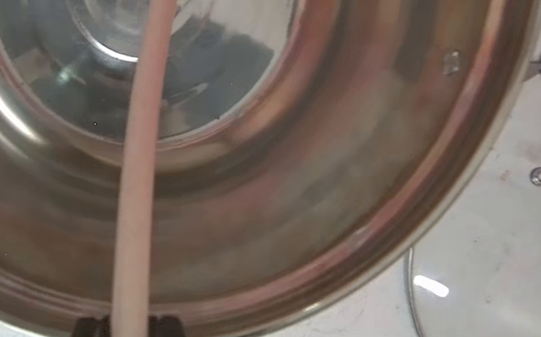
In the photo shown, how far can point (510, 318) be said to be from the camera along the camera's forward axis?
0.38 metres

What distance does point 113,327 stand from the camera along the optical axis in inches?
3.24

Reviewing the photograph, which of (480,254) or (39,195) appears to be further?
(480,254)

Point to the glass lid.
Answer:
(535, 241)

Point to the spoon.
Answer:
[146, 99]

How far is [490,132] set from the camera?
0.18m

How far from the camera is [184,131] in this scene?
26.9 centimetres

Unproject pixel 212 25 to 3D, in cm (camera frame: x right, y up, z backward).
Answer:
(-3.3, 7.7, -25.8)

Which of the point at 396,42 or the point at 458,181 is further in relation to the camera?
the point at 396,42

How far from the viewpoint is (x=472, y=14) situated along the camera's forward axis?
186mm

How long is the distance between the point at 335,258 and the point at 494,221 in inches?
7.62

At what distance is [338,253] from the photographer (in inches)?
7.54

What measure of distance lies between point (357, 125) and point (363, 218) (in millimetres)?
40

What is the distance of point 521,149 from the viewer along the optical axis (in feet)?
1.11

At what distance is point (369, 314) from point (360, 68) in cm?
18.1

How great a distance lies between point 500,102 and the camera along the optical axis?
0.593 ft

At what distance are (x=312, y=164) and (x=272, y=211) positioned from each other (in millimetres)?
27

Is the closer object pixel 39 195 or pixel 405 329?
pixel 39 195

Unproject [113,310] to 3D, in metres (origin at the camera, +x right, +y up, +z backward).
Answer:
(-0.029, -0.024, -0.084)
